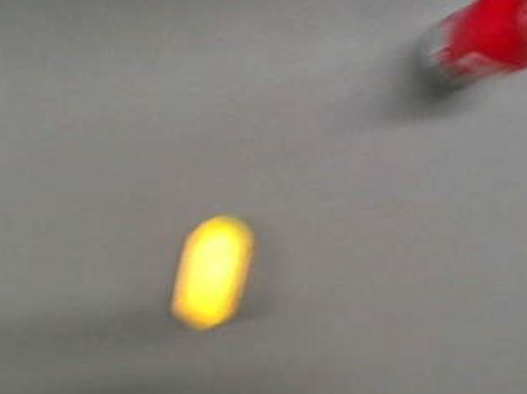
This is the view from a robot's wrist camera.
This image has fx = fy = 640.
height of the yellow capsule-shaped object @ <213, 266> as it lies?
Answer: Around 0.040 m
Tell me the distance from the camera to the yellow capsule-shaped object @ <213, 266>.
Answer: Around 0.466 m
